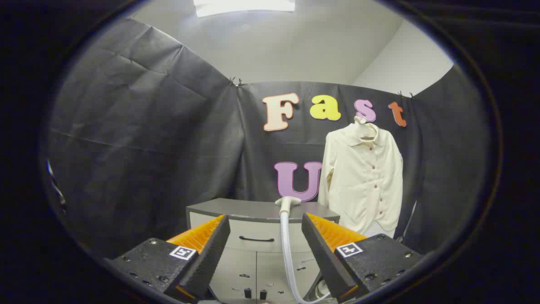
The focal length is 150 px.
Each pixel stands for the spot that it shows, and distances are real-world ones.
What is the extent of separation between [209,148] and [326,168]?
1.936 ft

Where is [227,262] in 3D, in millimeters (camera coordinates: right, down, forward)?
(-144, 429, 351)

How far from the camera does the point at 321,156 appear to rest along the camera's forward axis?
91.2 cm

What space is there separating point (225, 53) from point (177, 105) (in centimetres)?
194.1

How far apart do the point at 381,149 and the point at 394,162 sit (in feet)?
0.35

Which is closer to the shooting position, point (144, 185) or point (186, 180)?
point (144, 185)

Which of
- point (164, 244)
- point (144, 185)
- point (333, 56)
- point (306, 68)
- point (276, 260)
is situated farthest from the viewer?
point (306, 68)

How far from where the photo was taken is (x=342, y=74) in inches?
85.27

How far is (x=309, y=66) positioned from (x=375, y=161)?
2295 millimetres

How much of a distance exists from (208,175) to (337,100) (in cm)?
108.0

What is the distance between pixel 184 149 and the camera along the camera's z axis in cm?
60.3

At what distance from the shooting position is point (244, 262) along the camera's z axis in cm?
35.0

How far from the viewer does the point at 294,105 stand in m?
1.03

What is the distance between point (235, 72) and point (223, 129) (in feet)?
6.45

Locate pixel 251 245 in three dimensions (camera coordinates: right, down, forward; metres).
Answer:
(-0.055, 0.330, 0.369)

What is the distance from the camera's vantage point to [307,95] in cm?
105.4

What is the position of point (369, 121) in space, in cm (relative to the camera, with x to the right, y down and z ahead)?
(77.8, -27.7, 94.9)

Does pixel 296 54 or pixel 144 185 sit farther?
pixel 296 54

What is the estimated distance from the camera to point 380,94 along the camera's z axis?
101.8cm

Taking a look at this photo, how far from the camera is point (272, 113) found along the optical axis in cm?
102.0

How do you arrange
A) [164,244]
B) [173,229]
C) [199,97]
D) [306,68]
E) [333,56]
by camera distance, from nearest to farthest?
[164,244], [173,229], [199,97], [333,56], [306,68]

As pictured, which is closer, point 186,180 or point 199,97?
point 186,180

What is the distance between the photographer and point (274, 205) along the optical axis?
59.8 cm
